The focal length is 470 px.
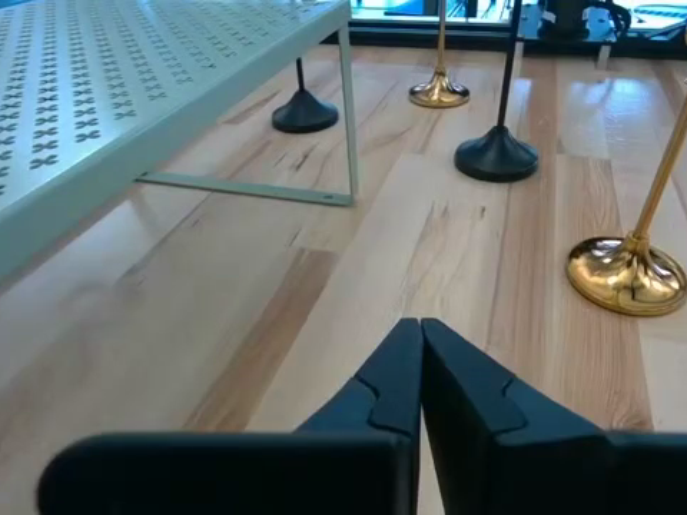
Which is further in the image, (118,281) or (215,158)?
(215,158)

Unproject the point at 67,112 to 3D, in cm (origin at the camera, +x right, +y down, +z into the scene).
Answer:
(-9.3, -4.9, 16.4)

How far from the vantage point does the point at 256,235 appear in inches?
13.59

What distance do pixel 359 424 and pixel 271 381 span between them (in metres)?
0.192

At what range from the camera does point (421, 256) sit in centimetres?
31.1

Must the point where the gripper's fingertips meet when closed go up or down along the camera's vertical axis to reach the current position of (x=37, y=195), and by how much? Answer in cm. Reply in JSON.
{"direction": "up", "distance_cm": 3.6}

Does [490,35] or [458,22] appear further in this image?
[458,22]

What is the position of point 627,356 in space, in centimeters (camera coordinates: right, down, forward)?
(15.0, 5.2, 23.1)

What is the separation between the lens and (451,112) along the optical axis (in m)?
0.491

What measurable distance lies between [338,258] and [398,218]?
6.2 cm

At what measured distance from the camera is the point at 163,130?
15.3 cm

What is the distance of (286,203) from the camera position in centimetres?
37.5

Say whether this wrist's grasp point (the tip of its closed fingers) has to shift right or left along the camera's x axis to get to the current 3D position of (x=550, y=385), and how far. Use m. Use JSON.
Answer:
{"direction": "right", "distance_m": 0.085}

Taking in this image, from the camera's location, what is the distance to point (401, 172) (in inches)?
15.76

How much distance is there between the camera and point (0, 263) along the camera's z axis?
0.122m

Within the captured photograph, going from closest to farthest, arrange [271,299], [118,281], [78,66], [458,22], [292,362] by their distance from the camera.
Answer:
1. [78,66]
2. [292,362]
3. [271,299]
4. [118,281]
5. [458,22]

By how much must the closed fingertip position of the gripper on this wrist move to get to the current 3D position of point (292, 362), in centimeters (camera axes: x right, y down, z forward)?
(-4.5, 3.6, 14.3)

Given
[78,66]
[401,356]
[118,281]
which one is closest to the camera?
[401,356]

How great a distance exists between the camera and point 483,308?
26.9 centimetres

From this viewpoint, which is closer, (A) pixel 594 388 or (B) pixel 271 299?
(A) pixel 594 388

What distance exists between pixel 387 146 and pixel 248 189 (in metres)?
0.138

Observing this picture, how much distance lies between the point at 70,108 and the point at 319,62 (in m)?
0.545

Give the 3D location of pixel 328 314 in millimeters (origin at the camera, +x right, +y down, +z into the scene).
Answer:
(-8, 34, 277)

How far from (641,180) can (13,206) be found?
1.331 ft

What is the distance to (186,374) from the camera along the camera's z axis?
25.2cm

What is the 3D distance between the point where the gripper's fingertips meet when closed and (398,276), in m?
0.190

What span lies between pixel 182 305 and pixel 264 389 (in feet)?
0.292
